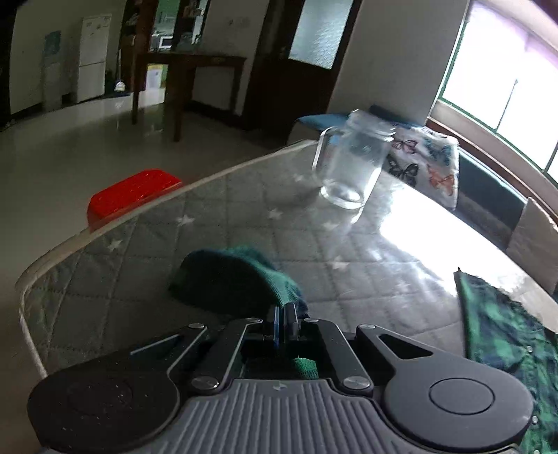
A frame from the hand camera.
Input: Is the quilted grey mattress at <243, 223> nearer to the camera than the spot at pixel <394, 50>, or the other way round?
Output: The quilted grey mattress at <243, 223>.
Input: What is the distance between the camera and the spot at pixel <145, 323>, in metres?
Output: 0.194m.
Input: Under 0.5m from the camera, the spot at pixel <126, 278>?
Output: Yes.
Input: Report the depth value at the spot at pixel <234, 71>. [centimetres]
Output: 217.0cm.
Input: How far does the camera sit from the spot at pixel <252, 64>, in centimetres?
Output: 204.4cm.
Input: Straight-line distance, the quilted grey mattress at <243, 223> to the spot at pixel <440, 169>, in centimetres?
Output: 153.2cm.
